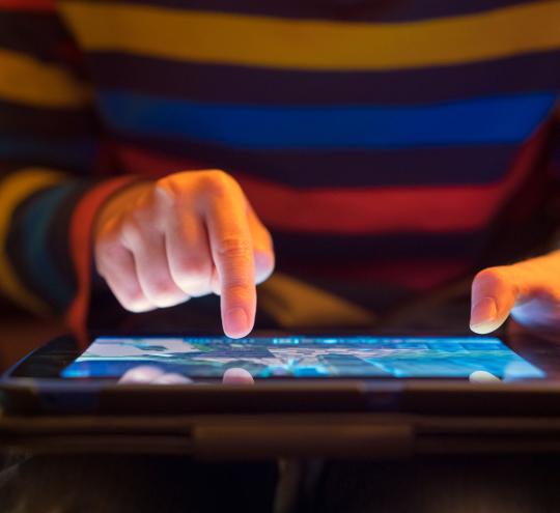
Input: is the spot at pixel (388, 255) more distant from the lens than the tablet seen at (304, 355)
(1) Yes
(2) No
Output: (1) Yes
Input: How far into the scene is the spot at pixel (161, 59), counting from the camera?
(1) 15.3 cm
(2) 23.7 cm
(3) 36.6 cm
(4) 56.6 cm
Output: (4) 56.6 cm
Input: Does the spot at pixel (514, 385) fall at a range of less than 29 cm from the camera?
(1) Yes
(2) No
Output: (2) No
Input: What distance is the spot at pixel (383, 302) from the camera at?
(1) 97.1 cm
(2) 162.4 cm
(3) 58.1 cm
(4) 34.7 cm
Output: (3) 58.1 cm
